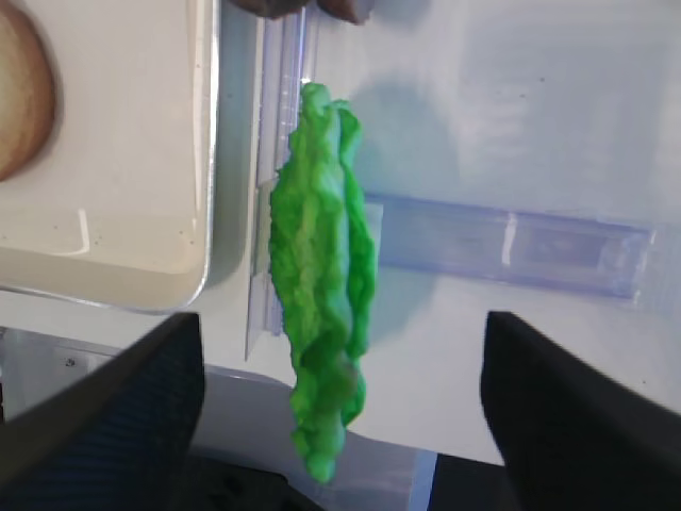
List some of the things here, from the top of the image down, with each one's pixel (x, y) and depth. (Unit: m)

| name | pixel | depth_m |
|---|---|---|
| brown bread bun | [27, 81] | 0.226 |
| white rectangular tray | [116, 209] | 0.252 |
| clear plastic tray | [557, 231] | 0.227 |

